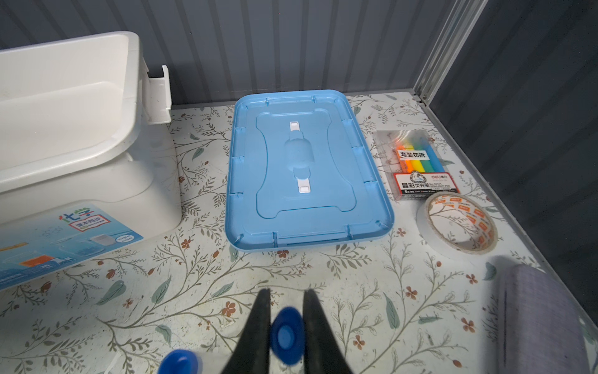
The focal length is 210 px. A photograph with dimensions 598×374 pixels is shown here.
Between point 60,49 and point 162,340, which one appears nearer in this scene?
point 162,340

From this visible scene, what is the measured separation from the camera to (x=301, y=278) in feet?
0.886

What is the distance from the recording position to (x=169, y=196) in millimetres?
276

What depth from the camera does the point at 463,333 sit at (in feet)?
0.772

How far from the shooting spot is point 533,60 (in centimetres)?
32.0

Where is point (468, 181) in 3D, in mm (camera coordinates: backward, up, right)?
(-351, 1, 305)

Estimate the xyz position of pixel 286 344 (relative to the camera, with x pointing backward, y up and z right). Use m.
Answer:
(-0.074, -0.053, -0.001)

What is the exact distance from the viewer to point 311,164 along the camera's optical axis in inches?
14.54

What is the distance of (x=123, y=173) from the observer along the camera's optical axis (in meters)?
0.195

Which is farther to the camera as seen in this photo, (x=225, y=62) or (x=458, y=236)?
(x=225, y=62)

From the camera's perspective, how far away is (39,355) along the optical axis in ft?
0.750

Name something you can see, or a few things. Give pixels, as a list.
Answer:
- clear test tube (287, 335)

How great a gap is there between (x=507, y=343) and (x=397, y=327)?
0.101 meters

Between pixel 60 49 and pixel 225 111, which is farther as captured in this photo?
pixel 225 111

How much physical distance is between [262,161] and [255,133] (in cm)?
7.3

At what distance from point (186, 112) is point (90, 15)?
0.205 meters

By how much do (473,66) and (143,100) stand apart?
0.574 meters

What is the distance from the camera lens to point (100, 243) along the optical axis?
0.843 ft
